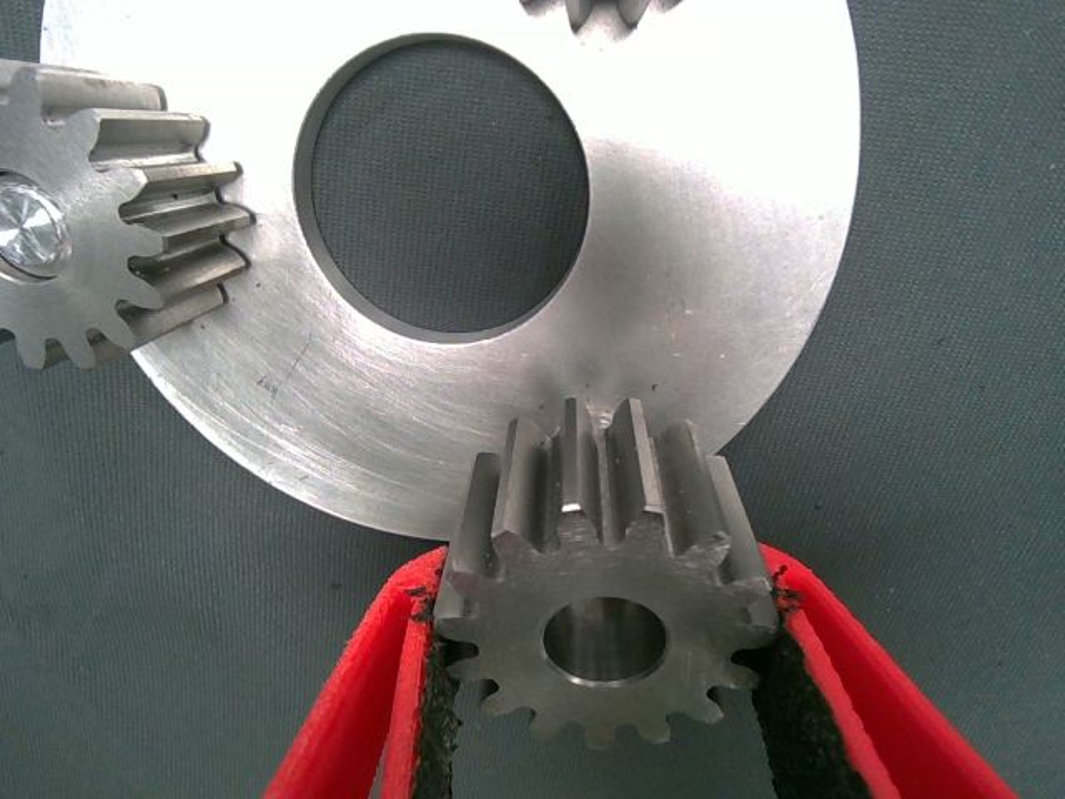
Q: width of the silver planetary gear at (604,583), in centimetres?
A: Approx. 4.0 centimetres.
